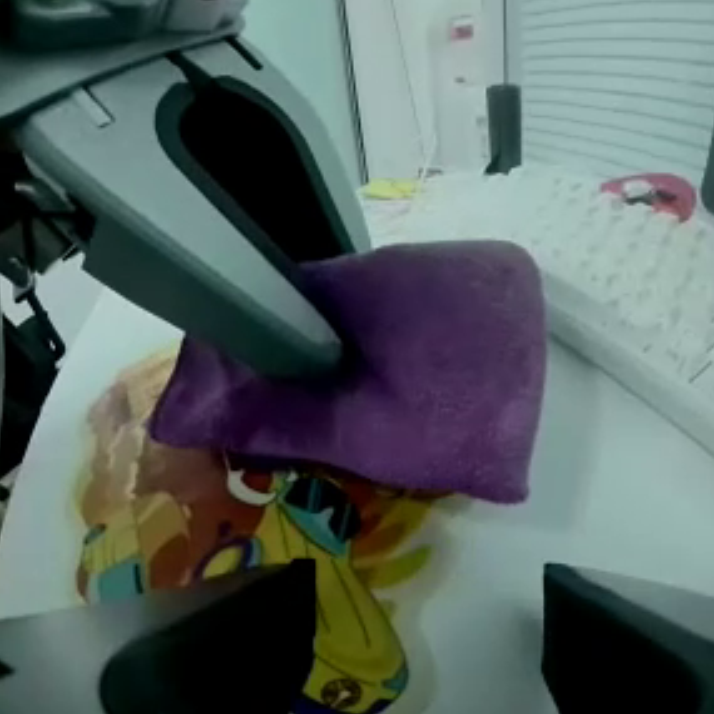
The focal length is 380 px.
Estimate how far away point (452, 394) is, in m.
0.11
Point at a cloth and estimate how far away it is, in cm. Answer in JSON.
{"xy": [437, 394], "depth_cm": 11.4}
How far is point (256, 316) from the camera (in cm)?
10.4
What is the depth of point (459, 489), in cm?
11.1
